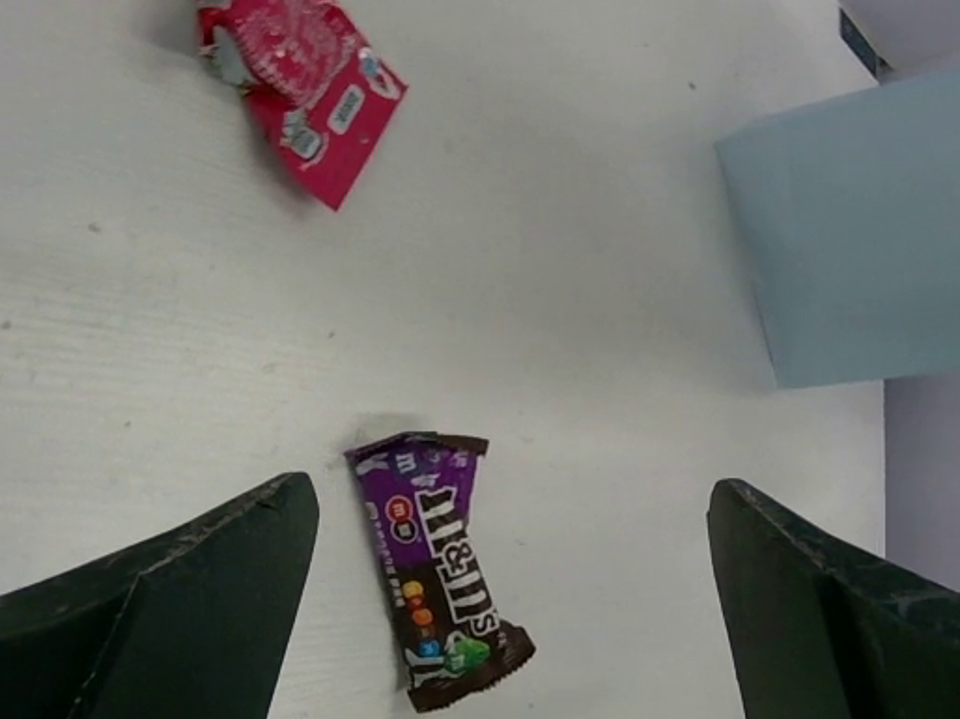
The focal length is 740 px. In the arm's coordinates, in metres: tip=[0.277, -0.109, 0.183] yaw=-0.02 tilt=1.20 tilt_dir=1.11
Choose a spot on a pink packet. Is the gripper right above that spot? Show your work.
Pink packet: at (277, 38)
Going straight down, the gripper lands at: (176, 491)
Error right in the picture: about 0.013 m
Error up in the picture: about 0.167 m
Picture right, in the arm's axes = (cos(yaw), sin(yaw)) = (cos(-0.02), sin(-0.02)) = (1.000, -0.020)
Picture up, in the arm's axes = (-sin(yaw), cos(yaw)) = (0.020, 1.000)
Move = error right * picture right + error up * picture up = 0.013 * (1.000, -0.020) + 0.167 * (0.020, 1.000) = (0.016, 0.167) m
Target = tip + move = (0.277, -0.109) + (0.016, 0.167) = (0.293, 0.058) m
Length of the move = sqrt(0.016^2 + 0.167^2) = 0.168 m
Lined up (within 0.02 m)? 0.168 >= 0.02, so no
